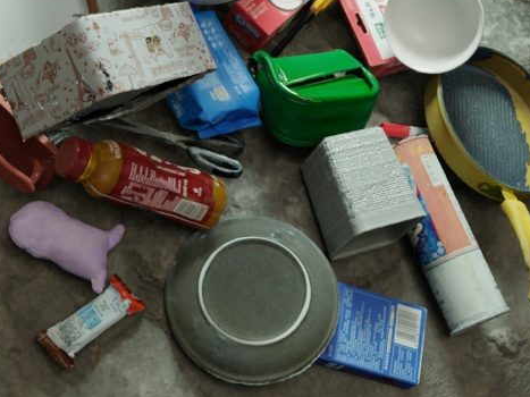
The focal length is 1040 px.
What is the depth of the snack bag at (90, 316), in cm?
98.6
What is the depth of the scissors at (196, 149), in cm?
108.7
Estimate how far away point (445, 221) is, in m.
1.118
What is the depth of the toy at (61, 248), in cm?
100.5
